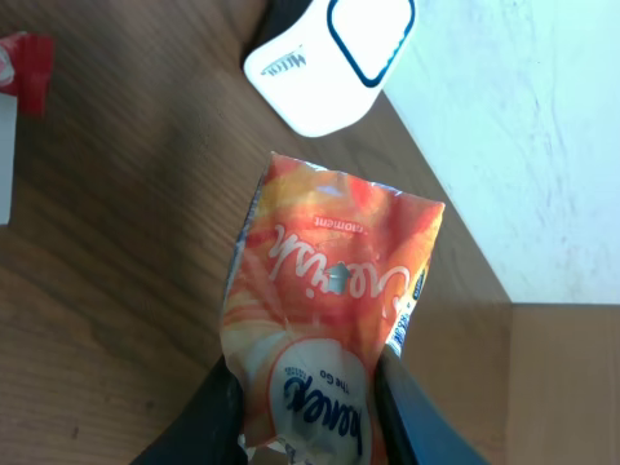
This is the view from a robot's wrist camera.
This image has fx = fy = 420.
The actual distance between pixel <363, 295> and pixel <512, 155> is close to 50.0 cm.
Between pixel <512, 155> and pixel <359, 171>, the greater distance from the camera belongs to pixel <512, 155>.
Pixel <561, 235> sits deeper in the scene than pixel <363, 295>, by 55.4 cm.
The depth of pixel <13, 351> is 17.2 cm.
When pixel <525, 176> and pixel <611, 60> are compared by distance to the camera, the closer is pixel <611, 60>.
